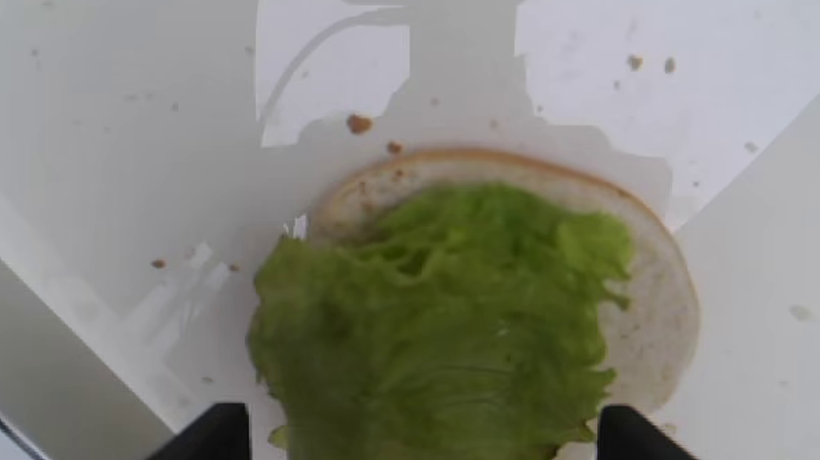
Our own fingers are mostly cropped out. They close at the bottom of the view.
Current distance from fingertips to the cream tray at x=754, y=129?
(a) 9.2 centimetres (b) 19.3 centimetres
a
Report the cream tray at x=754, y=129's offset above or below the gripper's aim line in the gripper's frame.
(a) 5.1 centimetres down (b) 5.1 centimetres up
b
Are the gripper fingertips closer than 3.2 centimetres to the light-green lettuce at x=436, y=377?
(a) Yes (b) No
a
